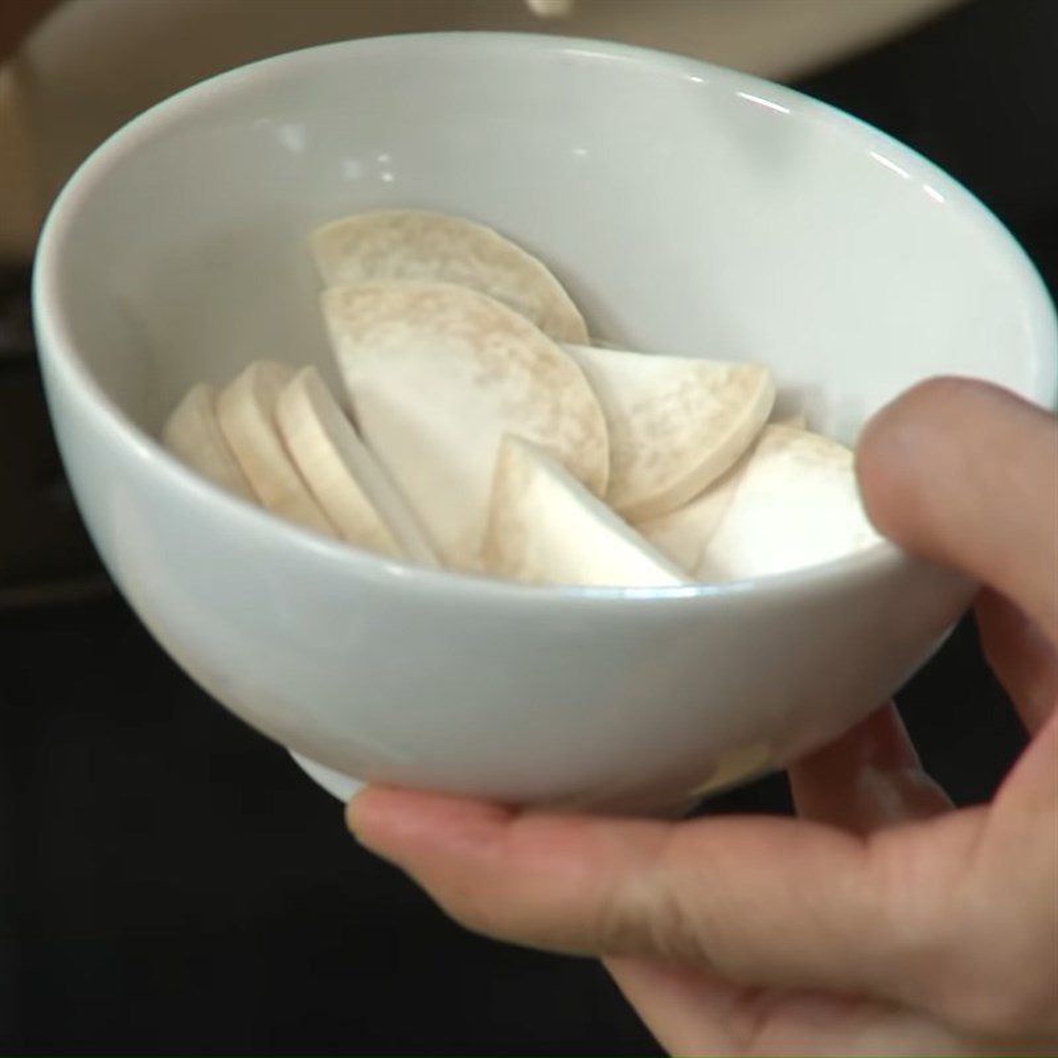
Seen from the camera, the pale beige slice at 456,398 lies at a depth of 26.4 centimeters.
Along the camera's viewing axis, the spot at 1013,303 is 24.6 centimeters out.
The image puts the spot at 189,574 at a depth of 21.9 centimeters.
